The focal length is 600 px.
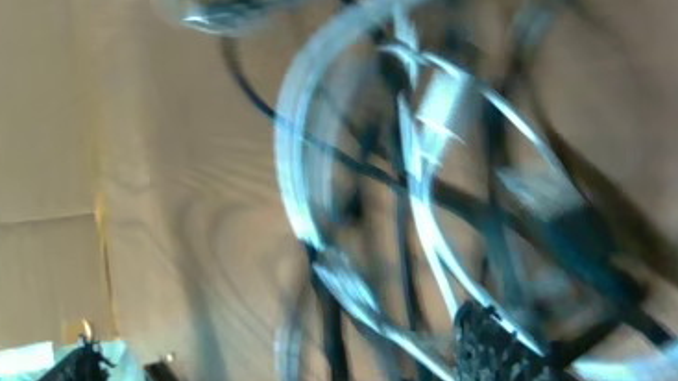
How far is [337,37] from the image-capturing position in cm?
24.6

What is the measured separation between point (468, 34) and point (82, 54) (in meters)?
0.89

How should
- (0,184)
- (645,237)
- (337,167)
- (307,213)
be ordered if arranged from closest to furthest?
1. (645,237)
2. (337,167)
3. (307,213)
4. (0,184)

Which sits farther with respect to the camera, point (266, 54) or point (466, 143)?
point (266, 54)

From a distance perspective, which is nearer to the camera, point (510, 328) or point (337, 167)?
point (510, 328)

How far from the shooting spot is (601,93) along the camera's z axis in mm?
148

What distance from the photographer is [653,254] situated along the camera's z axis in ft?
0.47

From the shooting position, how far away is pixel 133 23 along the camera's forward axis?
0.58m

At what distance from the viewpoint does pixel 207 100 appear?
0.40m

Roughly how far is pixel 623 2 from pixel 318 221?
0.543 ft

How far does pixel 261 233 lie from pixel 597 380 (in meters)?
0.21

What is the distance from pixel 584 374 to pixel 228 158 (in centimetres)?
26.0

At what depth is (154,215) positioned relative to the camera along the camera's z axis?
0.59 m

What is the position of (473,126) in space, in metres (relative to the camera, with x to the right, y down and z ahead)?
(0.040, -0.019, 0.185)

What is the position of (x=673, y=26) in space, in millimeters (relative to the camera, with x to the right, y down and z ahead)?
(69, -34, 132)

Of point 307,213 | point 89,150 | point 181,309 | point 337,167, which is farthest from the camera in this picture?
point 89,150

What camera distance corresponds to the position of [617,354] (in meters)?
0.15

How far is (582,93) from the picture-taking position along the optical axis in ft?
0.50

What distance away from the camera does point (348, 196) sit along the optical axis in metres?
0.25

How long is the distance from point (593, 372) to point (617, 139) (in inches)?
2.31

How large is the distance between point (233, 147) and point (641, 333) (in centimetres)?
26.3

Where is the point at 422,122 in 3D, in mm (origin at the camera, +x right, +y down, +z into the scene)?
(27, -23, 206)

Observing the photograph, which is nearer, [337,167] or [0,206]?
[337,167]
